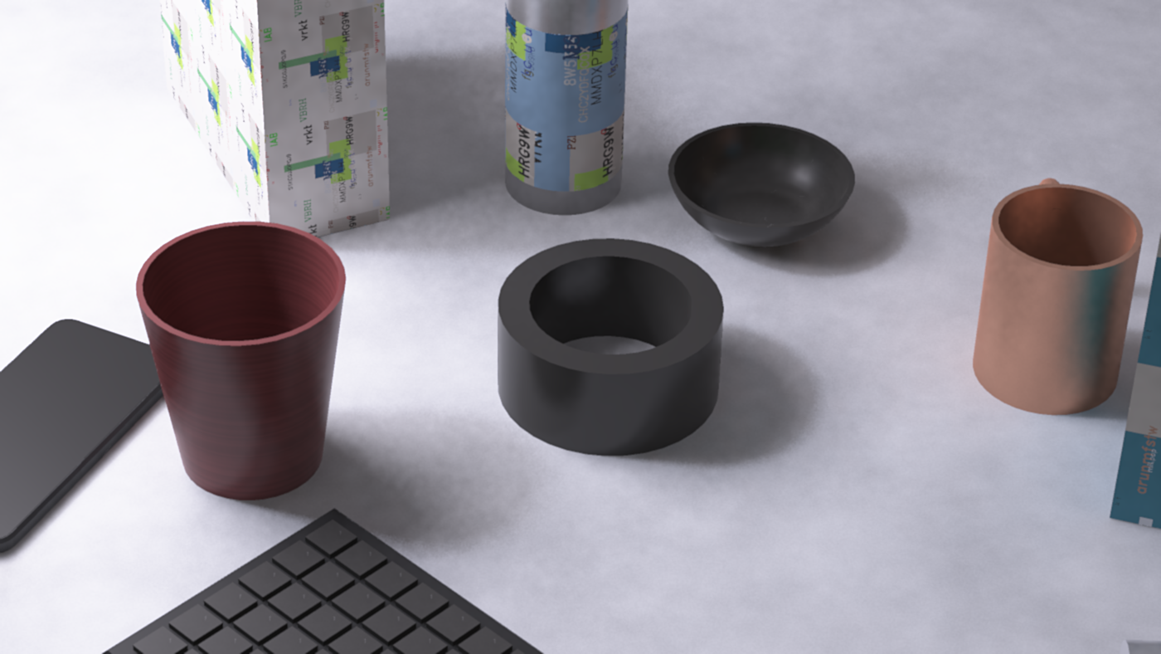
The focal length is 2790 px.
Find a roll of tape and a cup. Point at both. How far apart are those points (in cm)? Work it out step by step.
Roll of tape: at (602, 385), depth: about 125.5 cm
Cup: at (250, 388), depth: about 119.9 cm
Difference in the image plane: about 15.2 cm
Depth difference = 125.5 - 119.9 = 5.6 cm
Total distance = sqrt(difference in the image plane^2 + depth difference^2) = sqrt(15.2^2 + 5.6^2) = 16.2 cm
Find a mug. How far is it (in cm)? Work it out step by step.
Location: (1054, 309)
Edge pixels: (1034, 413), (1074, 185)
Size in pixels = sqrt((1074 - 1034)^2 + (413 - 185)^2) = 231 px
Real size: about 10.9 cm
Depth = focal length * real size / size in pixels = 2790 * 10.9 / 231 = 131.6 cm
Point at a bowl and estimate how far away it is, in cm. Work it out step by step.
Location: (760, 182)
Edge pixels: (671, 184), (854, 184)
Size in pixels = 854 - 671 = 183 px
Real size: about 9.3 cm
Depth = focal length * real size / size in pixels = 2790 * 9.3 / 183 = 141.8 cm
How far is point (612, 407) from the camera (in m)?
1.263
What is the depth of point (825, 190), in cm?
143.3
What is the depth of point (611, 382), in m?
1.254
